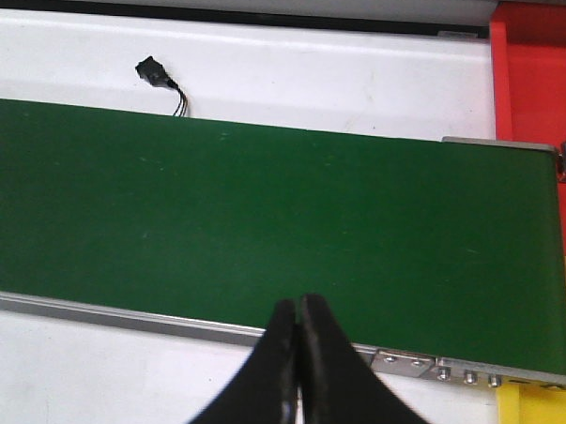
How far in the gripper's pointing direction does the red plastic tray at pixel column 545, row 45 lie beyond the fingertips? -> about 379 millimeters
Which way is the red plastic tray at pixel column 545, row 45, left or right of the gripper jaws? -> right
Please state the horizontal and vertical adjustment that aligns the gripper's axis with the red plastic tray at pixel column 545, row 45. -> right: 233 millimeters, then up: 60 millimeters
